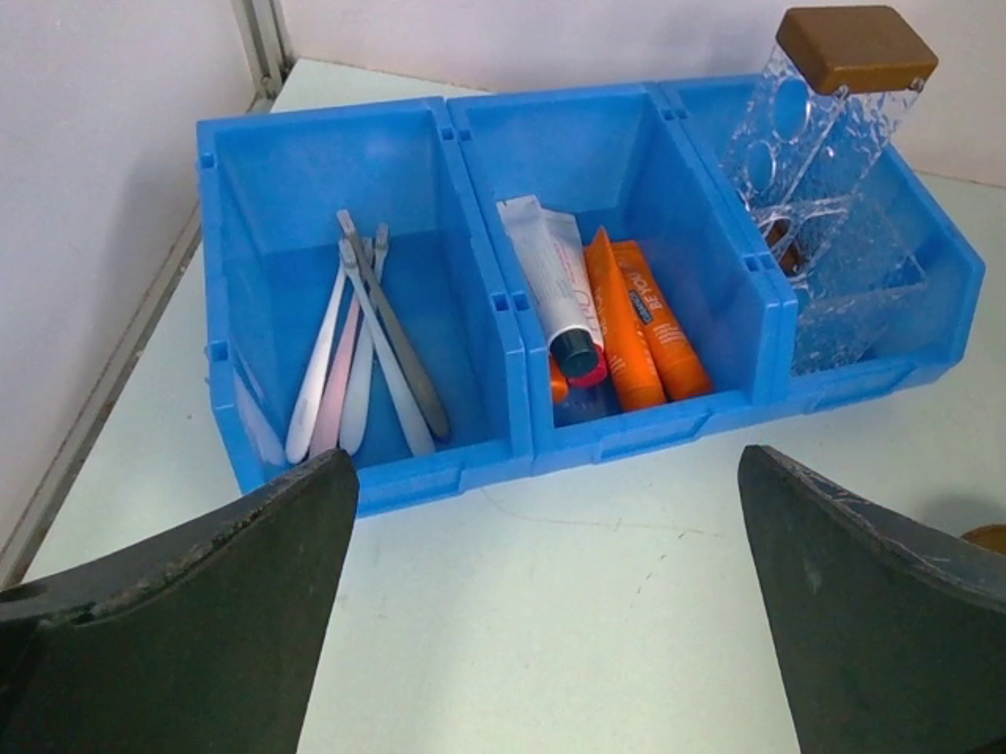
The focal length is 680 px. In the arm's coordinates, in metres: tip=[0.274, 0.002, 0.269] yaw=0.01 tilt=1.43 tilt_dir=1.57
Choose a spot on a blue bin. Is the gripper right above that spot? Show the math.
Blue bin: at (587, 148)
Going straight down, the gripper lands at: (499, 665)
Offset right in the image ≈ 0.049 m
Offset up in the image ≈ 0.350 m
Image right, in the arm's axes = (cos(yaw), sin(yaw)) = (cos(0.01), sin(0.01)) = (1.000, 0.010)
Image up, in the arm's axes = (-sin(yaw), cos(yaw)) = (-0.010, 1.000)
Move = offset right × image right + offset up × image up = 0.049 × (1.000, 0.010) + 0.350 × (-0.010, 1.000) = (0.045, 0.350) m
Target = tip + move = (0.274, 0.002) + (0.045, 0.350) = (0.319, 0.352) m
Length of the move = √(0.045² + 0.350²) = 0.353 m
Lined up (within 0.02 m)? 0.353 ≥ 0.02, so no
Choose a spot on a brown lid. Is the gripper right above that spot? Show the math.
Brown lid: at (854, 47)
Going straight down, the gripper lands at: (499, 665)
Offset right in the image ≈ 0.185 m
Offset up in the image ≈ 0.301 m
Image right, in the arm's axes = (cos(yaw), sin(yaw)) = (cos(0.01), sin(0.01)) = (1.000, 0.010)
Image up, in the arm's axes = (-sin(yaw), cos(yaw)) = (-0.010, 1.000)
Move = offset right × image right + offset up × image up = 0.185 × (1.000, 0.010) + 0.301 × (-0.010, 1.000) = (0.182, 0.303) m
Target = tip + move = (0.274, 0.002) + (0.182, 0.303) = (0.456, 0.305) m
Length of the move = √(0.182² + 0.303²) = 0.353 m
Lined up (within 0.02 m)? 0.353 ≥ 0.02, so no
